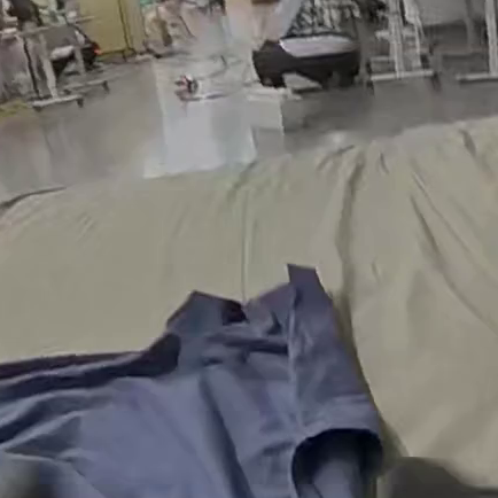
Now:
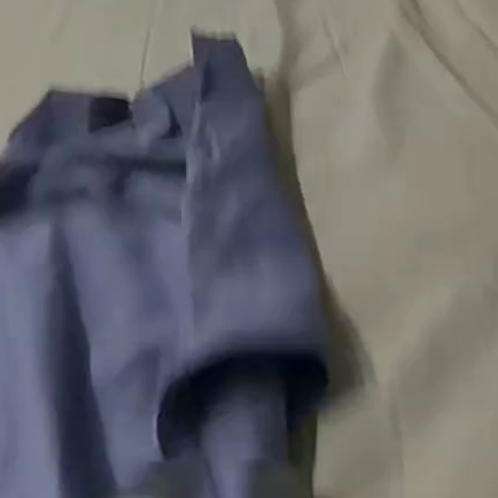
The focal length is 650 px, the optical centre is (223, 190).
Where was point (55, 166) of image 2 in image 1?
[198, 344]
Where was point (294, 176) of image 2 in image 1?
[355, 355]
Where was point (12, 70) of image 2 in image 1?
[137, 278]
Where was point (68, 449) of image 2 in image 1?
[231, 494]
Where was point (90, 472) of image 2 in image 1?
out of view
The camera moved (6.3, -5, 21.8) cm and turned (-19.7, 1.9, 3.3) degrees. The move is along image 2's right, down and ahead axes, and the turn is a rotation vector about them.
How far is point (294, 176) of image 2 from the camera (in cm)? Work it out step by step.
Match in image 1: (355, 355)
Lens distortion: too large to triangulate
Depth ≈ 37.3 cm
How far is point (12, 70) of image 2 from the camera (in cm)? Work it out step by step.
Match in image 1: (137, 278)
Lens distortion: too large to triangulate
Depth ≈ 58.4 cm
